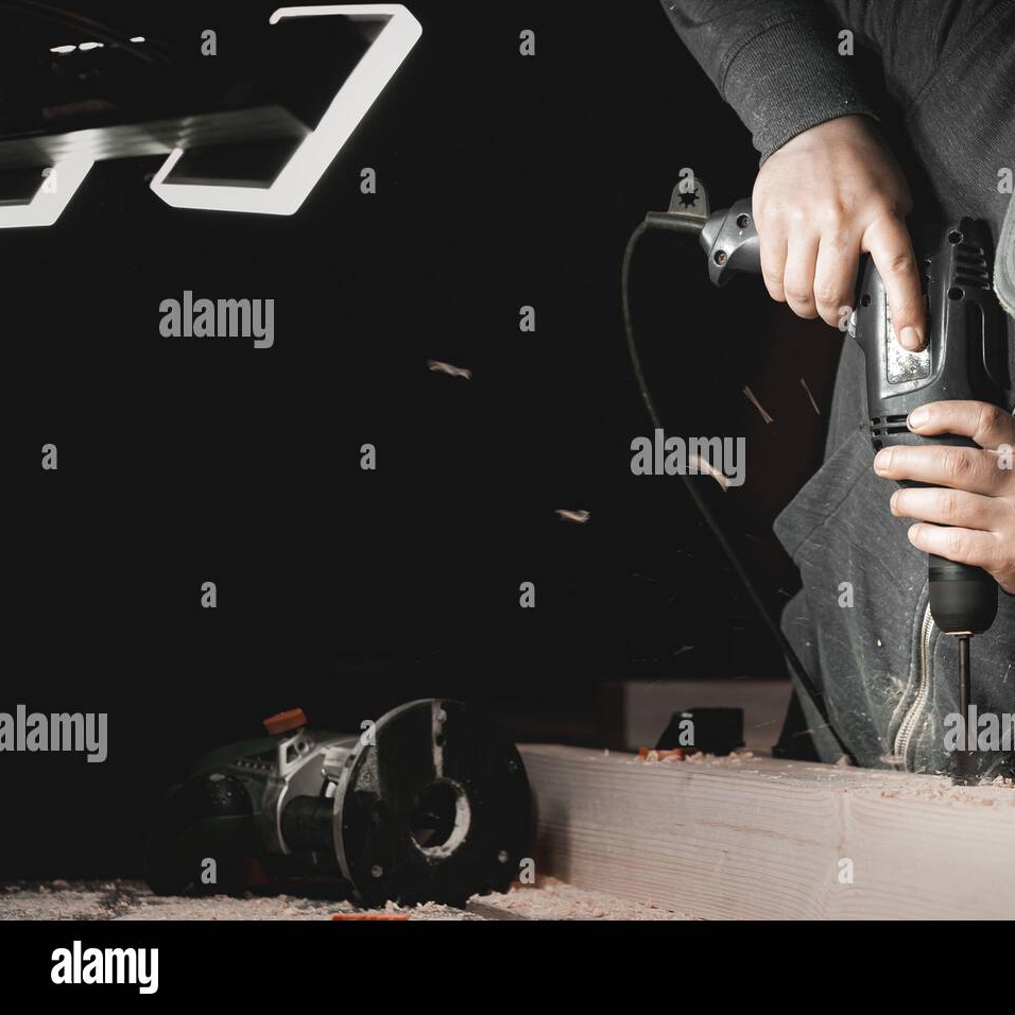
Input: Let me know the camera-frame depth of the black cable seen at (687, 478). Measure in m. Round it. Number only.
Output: 1.28
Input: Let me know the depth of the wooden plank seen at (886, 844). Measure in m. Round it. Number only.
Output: 0.88
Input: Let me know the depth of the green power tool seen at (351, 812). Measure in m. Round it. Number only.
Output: 0.97
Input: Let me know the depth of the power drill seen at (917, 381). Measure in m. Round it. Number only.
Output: 0.98
